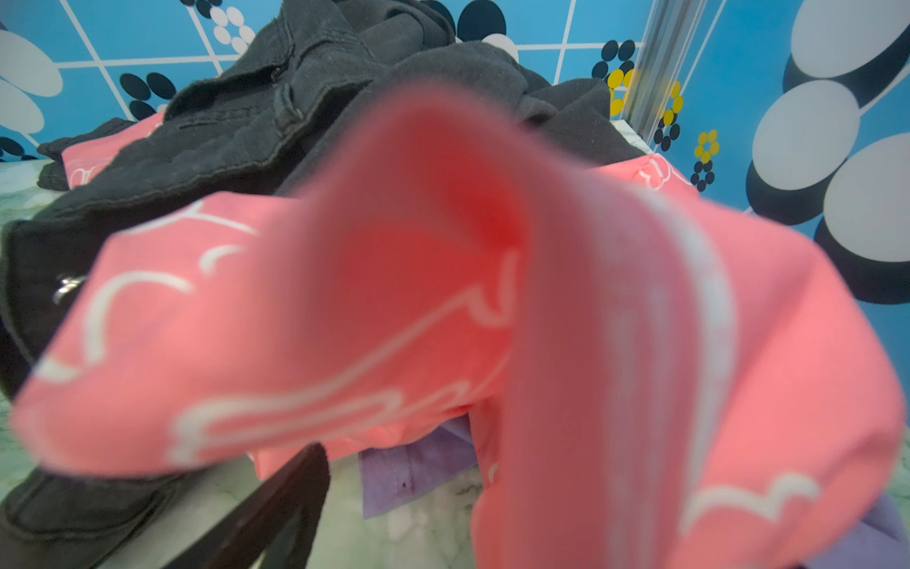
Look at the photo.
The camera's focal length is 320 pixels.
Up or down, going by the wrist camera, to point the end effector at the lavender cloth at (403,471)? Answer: down
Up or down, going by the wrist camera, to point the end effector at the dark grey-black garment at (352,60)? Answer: up
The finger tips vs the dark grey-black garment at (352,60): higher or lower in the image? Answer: lower
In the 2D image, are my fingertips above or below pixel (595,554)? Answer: above
